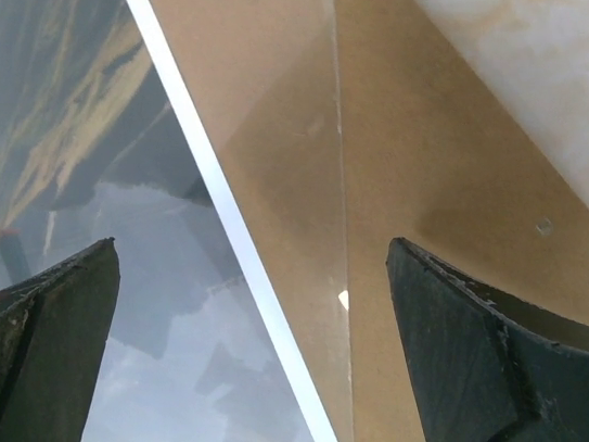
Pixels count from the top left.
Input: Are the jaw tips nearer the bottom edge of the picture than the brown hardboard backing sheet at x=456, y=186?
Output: Yes.
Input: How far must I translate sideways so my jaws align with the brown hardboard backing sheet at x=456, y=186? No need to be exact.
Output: 64 mm to the right.
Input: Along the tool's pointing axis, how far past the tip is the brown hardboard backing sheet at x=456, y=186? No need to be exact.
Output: About 15 mm.
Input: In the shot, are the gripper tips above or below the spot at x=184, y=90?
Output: Below.
